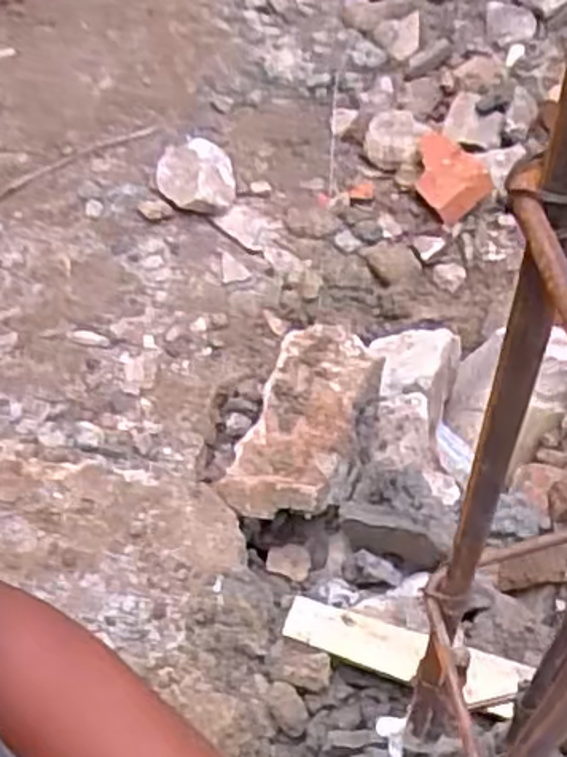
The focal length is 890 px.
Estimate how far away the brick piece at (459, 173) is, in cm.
113.8
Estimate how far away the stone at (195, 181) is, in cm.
112.4
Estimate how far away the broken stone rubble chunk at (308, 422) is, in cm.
89.8
